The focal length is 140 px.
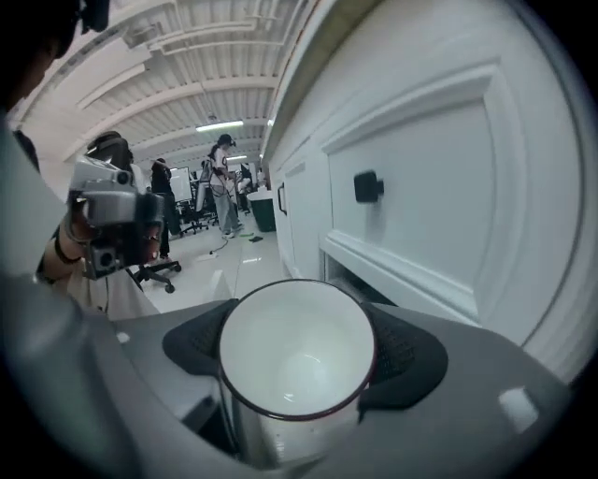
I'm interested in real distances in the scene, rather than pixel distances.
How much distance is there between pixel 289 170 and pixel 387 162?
33.6cm

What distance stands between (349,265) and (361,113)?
18.5cm

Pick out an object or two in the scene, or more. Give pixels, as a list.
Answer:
- mug [295,348]

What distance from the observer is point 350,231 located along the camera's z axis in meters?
0.19

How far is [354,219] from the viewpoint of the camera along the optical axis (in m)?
0.18

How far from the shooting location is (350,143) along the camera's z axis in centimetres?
14.6

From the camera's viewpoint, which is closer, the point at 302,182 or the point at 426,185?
the point at 426,185

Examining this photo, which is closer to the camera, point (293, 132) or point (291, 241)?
point (293, 132)

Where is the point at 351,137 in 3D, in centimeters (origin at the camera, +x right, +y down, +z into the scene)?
(6.0, -11.6, 13.8)

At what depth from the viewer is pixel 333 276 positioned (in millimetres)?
295

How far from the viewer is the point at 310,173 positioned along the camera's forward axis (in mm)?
265

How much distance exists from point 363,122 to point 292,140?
10.62 inches

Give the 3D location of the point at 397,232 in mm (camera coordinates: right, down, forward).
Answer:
(92, -5, 117)

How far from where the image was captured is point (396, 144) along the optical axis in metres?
0.09

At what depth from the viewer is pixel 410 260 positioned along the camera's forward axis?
106 mm

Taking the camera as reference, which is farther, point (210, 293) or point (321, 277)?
point (321, 277)

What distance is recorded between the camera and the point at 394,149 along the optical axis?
0.10 meters

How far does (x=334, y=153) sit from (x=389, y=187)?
0.337 feet
